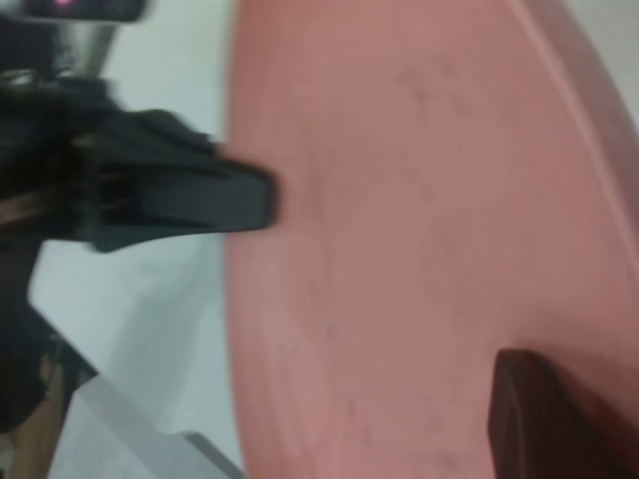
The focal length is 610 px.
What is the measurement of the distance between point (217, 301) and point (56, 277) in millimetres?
372

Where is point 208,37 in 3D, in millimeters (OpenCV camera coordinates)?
(-113, -222, 653)

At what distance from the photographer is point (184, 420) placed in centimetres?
52.0

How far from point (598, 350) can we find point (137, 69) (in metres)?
0.750

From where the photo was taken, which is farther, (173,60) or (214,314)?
(173,60)

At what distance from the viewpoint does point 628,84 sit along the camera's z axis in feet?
1.030

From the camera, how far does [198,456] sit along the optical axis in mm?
1220

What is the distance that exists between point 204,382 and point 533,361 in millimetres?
429

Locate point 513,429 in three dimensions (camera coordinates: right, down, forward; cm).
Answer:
(3.4, 3.2, 10.5)

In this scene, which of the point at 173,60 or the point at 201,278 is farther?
the point at 173,60

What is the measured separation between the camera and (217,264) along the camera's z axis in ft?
1.781

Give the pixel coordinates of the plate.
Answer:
(419, 200)

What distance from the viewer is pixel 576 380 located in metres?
0.113

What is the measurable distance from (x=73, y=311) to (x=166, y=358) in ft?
0.764

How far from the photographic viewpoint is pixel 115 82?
805mm

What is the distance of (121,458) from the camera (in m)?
1.397

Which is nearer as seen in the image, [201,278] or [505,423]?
[505,423]

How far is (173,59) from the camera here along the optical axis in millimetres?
701
